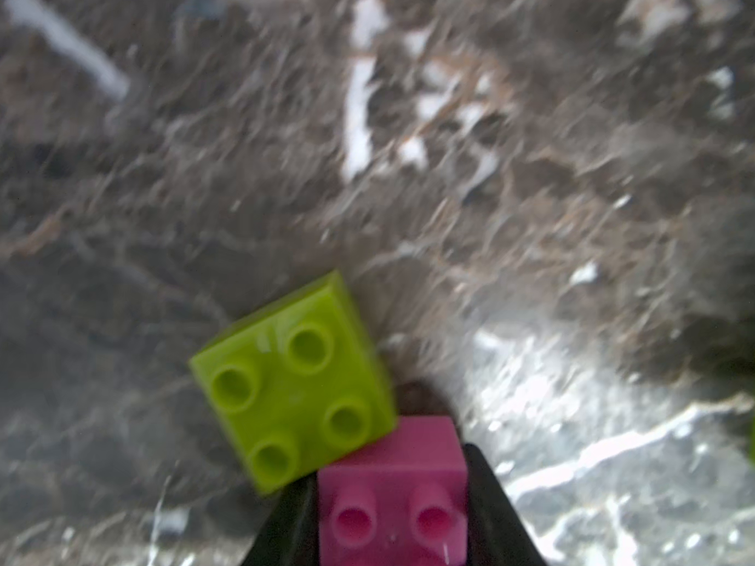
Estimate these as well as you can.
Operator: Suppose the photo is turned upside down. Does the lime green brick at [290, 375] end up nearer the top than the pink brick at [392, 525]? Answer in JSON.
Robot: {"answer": "no"}
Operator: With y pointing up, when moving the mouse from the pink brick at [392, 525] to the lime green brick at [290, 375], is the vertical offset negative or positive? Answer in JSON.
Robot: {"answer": "positive"}
